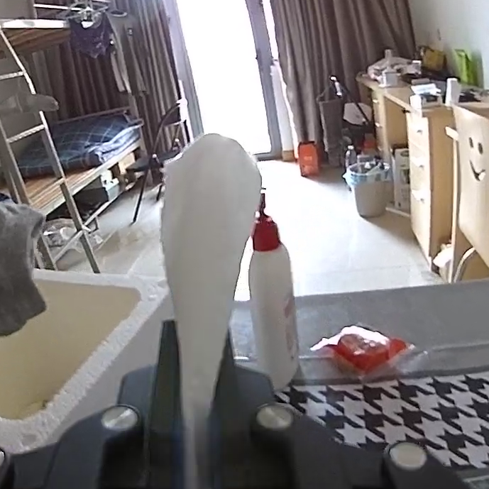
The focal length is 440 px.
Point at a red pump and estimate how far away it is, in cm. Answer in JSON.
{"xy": [272, 298], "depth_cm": 37.1}
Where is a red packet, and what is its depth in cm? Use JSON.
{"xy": [364, 348], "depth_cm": 39.8}
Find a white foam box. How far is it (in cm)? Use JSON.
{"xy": [23, 362], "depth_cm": 36.5}
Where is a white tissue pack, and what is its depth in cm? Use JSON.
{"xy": [204, 248], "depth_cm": 11.3}
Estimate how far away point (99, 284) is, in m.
0.333
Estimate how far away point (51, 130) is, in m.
3.719
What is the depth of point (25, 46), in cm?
288.1
